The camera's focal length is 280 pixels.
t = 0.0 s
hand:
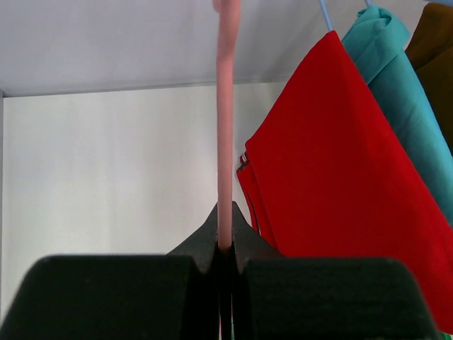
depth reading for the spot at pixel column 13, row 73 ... 48.8 centimetres
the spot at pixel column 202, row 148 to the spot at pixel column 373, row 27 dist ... 34.6 centimetres
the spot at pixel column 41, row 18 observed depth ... 39.2 centimetres
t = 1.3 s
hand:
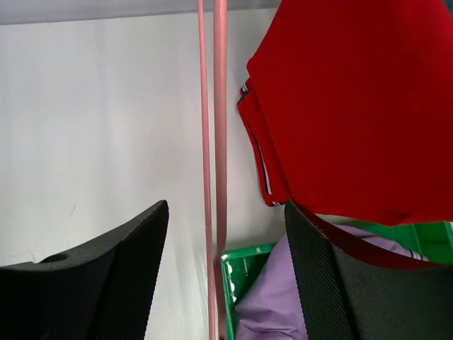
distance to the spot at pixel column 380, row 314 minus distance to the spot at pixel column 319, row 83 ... -23.2 centimetres
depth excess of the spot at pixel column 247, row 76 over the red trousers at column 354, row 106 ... 23.3 centimetres
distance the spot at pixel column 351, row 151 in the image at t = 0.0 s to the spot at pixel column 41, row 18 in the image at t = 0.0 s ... 45.2 centimetres
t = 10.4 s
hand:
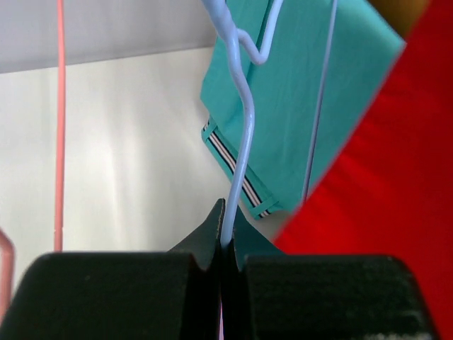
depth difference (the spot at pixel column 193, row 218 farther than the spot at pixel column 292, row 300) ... 41.2 centimetres
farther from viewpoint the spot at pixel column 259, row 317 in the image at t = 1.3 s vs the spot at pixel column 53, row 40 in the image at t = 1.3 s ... the spot at pixel column 53, row 40 in the image at t = 1.3 s
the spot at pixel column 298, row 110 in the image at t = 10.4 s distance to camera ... 29.9 centimetres
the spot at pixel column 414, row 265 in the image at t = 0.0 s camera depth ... 23.7 centimetres
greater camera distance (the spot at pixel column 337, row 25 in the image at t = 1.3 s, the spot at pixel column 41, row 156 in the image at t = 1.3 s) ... the spot at pixel column 41, row 156 in the image at t = 1.3 s
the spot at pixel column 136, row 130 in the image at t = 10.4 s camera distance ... 48.8 centimetres
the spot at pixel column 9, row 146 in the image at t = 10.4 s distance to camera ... 45.3 centimetres
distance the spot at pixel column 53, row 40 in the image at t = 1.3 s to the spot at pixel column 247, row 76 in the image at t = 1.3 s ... 33.5 centimetres
